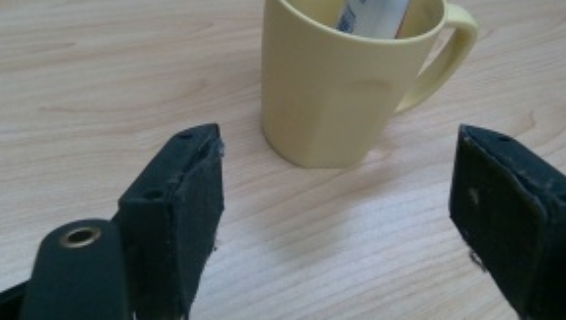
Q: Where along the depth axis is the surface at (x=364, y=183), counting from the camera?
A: About 0.252 m from the camera.
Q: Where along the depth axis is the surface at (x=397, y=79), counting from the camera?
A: About 0.192 m from the camera.
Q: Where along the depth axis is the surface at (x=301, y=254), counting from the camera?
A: About 0.219 m from the camera.
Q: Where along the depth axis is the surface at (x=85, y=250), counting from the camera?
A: About 0.064 m from the camera.
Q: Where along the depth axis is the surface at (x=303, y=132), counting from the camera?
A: About 0.226 m from the camera.
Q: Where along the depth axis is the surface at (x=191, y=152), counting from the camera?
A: About 0.085 m from the camera.
